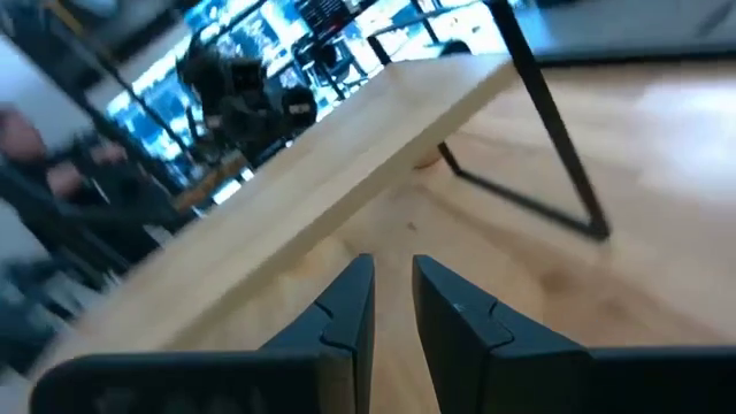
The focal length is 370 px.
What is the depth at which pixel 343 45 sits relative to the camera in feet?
15.138

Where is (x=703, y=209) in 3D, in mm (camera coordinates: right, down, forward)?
(209, 2, 231)

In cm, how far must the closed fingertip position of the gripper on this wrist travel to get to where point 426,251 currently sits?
26.1

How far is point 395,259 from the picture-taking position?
38.4cm

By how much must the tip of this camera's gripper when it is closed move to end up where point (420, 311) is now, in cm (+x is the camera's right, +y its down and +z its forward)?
(0.4, 0.9, -1.0)

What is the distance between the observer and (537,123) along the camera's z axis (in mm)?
415

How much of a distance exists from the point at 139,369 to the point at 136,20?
5.100 metres

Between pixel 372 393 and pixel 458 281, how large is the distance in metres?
0.224

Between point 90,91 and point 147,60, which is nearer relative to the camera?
point 90,91

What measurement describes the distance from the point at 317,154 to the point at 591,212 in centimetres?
18.9

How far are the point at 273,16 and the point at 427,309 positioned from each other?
4.958 metres

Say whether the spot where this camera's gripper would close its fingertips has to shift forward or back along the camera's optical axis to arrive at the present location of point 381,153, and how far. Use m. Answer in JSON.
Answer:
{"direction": "forward", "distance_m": 0.090}

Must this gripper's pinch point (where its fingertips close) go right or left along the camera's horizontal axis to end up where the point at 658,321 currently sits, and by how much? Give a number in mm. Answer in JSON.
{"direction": "right", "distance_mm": 146}

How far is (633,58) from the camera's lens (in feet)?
1.251

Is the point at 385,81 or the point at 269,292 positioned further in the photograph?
the point at 269,292

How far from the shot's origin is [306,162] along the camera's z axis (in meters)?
0.269

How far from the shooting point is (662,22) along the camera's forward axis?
211.9 centimetres

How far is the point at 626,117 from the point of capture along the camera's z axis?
333 mm

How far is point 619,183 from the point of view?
0.935 feet

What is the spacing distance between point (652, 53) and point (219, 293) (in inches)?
17.27

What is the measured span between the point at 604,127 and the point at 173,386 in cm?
39.8

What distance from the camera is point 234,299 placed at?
188 mm

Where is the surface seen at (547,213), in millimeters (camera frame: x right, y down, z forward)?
(148, 6, 306)

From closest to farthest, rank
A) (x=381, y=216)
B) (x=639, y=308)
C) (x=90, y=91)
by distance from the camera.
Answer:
(x=639, y=308) < (x=381, y=216) < (x=90, y=91)

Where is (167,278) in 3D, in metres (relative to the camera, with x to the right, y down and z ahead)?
(-0.141, 0.051, 0.264)

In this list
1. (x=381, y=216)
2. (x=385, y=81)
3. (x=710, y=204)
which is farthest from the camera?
(x=381, y=216)
